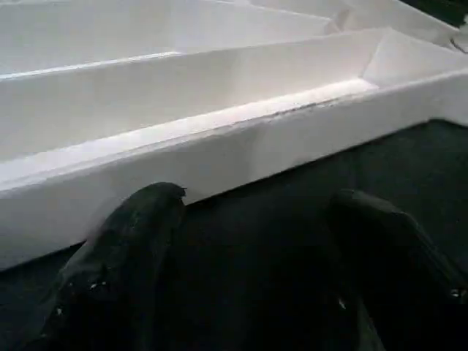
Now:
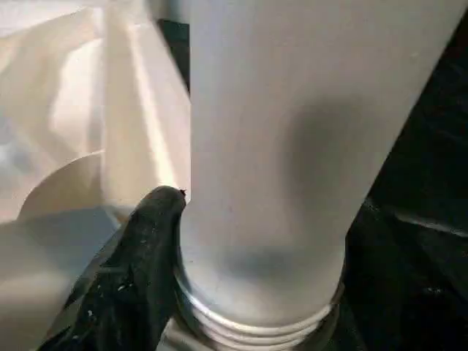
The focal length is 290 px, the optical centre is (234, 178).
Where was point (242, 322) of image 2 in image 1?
out of view
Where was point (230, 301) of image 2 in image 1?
out of view
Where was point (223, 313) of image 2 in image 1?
out of view
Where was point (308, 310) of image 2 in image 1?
out of view
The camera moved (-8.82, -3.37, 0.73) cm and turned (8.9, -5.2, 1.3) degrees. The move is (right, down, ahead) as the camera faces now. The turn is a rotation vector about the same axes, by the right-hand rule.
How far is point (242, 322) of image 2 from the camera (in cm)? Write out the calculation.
Match in image 1: out of view, so can't triangulate
Depth ≈ 7.8 cm
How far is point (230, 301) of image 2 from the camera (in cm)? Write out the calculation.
Match in image 1: out of view, so can't triangulate
Depth ≈ 7.7 cm
